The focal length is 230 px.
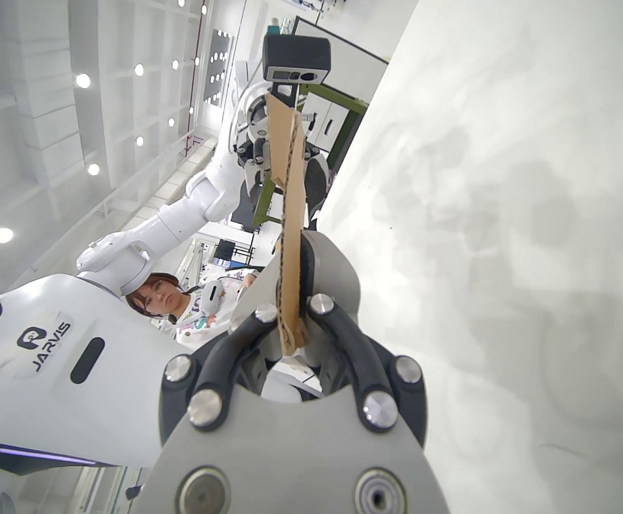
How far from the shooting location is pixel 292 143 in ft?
0.332

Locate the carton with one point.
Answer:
[288,194]

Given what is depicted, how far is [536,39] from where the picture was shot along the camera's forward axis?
191mm

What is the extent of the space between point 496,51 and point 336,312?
1.143ft

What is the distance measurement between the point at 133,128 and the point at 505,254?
604.6 cm

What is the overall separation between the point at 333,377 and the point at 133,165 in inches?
246.78

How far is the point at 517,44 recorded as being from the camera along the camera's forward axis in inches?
8.27

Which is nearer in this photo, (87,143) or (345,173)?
(345,173)

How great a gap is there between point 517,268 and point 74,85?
5.428m

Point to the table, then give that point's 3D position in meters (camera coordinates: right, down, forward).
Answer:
(485, 194), at (0.178, -0.048, 0.221)

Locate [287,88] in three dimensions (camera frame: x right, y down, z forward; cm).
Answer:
(-2.6, -20.7, 30.6)

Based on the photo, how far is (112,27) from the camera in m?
3.243

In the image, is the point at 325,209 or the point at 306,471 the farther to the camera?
the point at 325,209

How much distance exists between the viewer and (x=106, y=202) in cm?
435.9

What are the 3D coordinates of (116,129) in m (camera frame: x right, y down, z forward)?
(-3.531, -2.095, 4.089)

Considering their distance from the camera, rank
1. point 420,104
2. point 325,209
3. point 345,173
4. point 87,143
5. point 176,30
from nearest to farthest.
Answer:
point 420,104 < point 345,173 < point 325,209 < point 87,143 < point 176,30

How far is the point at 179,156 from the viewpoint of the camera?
233.10 inches

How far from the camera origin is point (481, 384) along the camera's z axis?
18.2 centimetres

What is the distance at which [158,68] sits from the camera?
444.8 cm
